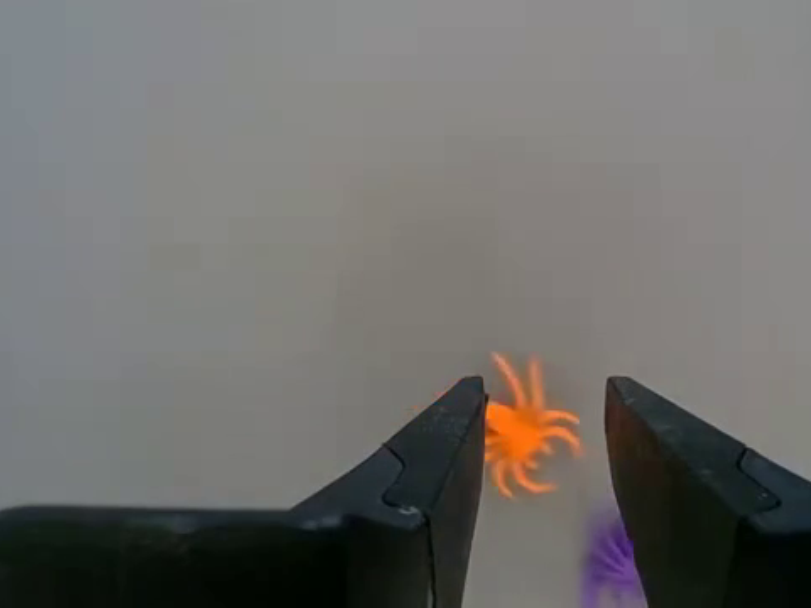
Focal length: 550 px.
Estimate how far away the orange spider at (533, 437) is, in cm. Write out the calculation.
Real size ≈ 3.2 cm
Edges: (533, 358), (533, 492)
Apparent size = 492 − 358 = 134 px
Depth = focal length × real size / apparent size = 550 × 3.2 / 134 = 13.1 cm
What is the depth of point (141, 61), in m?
0.113
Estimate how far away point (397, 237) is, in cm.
12.3
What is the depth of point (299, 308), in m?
0.120
